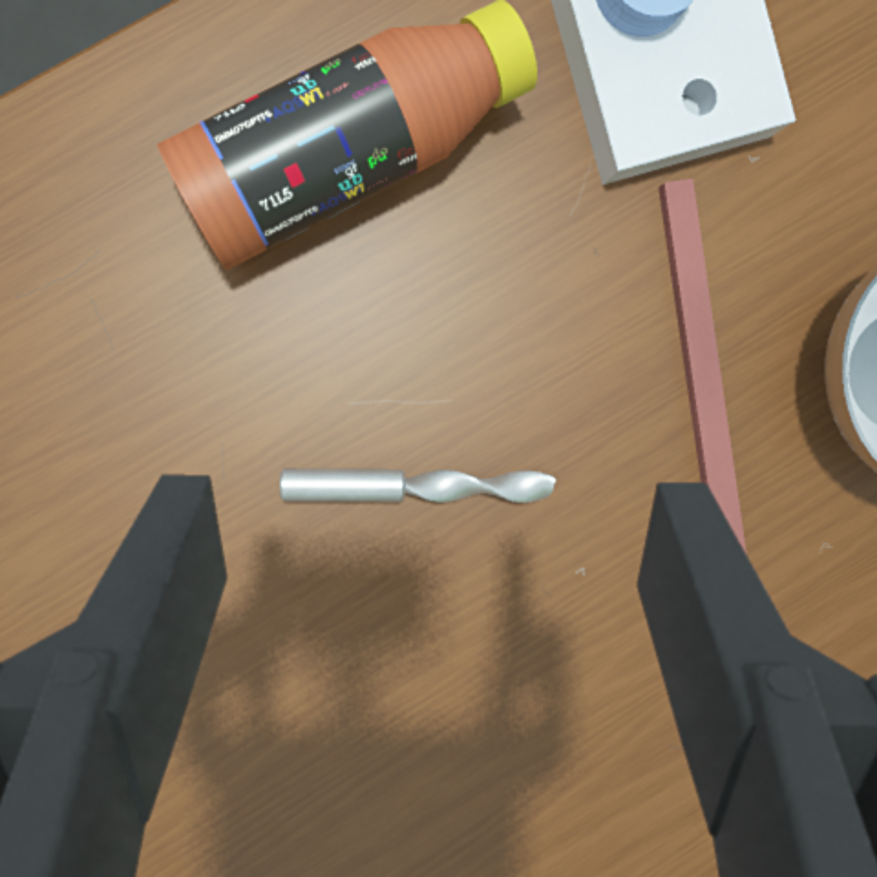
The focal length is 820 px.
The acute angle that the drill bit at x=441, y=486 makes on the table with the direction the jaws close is 0°.
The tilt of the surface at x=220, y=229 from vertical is 49°.
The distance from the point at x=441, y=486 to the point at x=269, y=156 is 12 cm.
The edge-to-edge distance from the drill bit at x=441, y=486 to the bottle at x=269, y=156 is 7 cm.
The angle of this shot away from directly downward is 7°.
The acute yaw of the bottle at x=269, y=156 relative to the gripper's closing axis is 29°.
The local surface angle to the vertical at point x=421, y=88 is 77°.
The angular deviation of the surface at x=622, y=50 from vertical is 90°.
